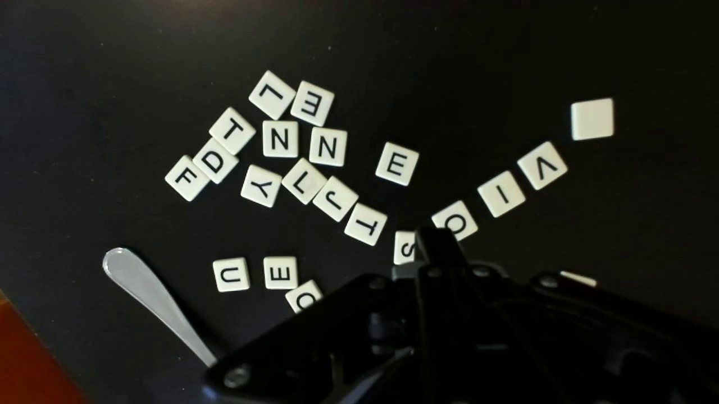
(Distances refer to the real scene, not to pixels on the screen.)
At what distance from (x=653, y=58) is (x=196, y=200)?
24.6cm

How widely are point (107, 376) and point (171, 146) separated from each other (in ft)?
0.514

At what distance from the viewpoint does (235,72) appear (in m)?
0.216

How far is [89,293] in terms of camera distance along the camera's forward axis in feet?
0.821

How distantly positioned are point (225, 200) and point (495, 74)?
0.158 meters

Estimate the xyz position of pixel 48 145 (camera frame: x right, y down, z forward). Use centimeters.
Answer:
(-17.7, -3.4, 23.2)

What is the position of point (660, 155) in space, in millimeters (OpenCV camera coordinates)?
(150, -25, 208)

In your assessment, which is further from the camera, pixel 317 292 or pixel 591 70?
pixel 317 292

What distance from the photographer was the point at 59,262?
0.247 m

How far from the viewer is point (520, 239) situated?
22.3 cm

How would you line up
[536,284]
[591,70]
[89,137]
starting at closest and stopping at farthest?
[536,284]
[591,70]
[89,137]

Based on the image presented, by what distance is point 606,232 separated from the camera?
21.8 cm

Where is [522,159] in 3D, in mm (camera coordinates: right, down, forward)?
(83, -24, 213)

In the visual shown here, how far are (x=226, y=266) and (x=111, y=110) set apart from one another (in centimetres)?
10.6

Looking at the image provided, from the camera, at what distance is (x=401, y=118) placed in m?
0.214

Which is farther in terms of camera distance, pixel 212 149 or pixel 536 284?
pixel 212 149

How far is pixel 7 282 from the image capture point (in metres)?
0.254

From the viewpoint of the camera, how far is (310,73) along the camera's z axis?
0.699 feet

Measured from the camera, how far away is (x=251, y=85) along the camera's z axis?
21.7 cm

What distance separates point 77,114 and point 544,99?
0.817 ft

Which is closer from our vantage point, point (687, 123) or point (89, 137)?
point (687, 123)

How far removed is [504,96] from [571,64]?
3.5cm

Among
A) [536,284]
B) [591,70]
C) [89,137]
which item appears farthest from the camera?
[89,137]
